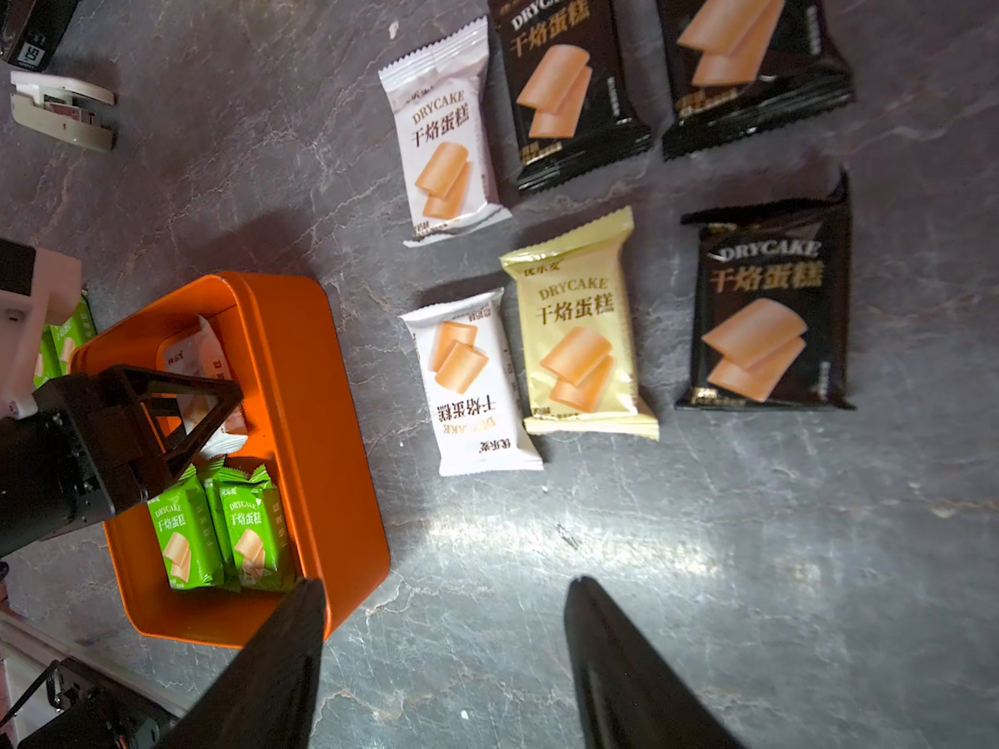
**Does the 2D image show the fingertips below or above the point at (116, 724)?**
In the 2D image, the fingertips are above the point at (116, 724).

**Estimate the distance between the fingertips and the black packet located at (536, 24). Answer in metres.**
Close to 0.199m.

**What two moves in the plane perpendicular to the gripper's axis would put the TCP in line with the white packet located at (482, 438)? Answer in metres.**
The in-plane displacement from the gripper axis to the white packet located at (482, 438) amounts to 0.019m to the right and 0.031m down.

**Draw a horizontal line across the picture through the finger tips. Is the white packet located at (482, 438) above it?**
Yes.

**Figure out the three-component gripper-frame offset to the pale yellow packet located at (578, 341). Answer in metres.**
0.057m to the right, 0.018m up and 0.101m forward, gripper frame.

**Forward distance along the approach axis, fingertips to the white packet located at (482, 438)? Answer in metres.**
The white packet located at (482, 438) is 0.105m ahead.

